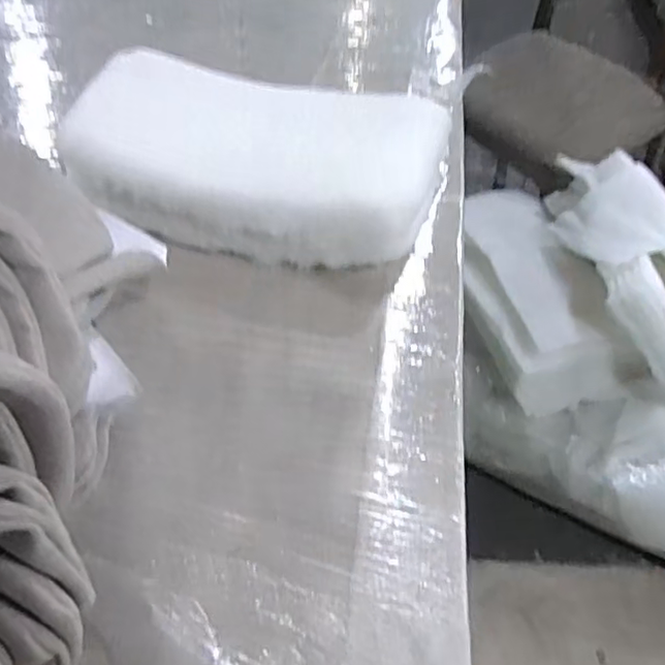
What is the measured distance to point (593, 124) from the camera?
4.926 feet

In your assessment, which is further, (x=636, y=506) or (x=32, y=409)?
(x=636, y=506)

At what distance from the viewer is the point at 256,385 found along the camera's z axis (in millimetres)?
722

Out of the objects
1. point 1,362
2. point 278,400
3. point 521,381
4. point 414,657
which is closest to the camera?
point 1,362

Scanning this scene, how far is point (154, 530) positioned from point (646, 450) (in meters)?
0.891

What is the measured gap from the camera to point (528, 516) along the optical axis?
1.382m

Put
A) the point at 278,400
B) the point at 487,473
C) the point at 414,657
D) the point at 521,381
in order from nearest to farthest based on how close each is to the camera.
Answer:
the point at 414,657, the point at 278,400, the point at 521,381, the point at 487,473

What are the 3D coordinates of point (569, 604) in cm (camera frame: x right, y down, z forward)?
(46.5, 53.4, 128.7)

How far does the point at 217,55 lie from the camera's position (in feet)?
3.533

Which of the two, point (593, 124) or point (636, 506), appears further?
point (593, 124)

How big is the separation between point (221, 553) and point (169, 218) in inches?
15.85

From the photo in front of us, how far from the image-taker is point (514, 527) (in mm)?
1385

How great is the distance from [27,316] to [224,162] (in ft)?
1.233

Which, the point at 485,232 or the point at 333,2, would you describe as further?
the point at 485,232

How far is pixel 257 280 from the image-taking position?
2.587ft

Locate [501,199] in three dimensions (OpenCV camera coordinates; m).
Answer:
(0.389, -0.306, 1.513)

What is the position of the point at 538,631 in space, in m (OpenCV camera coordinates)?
(0.396, 0.575, 1.262)

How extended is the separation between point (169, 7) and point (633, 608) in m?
1.413

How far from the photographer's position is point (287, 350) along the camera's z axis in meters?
0.748

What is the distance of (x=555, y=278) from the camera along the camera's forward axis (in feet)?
4.078

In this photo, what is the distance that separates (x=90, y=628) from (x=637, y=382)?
3.275 ft

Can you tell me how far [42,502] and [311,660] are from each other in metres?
0.271

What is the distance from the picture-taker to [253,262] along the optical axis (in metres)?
0.797
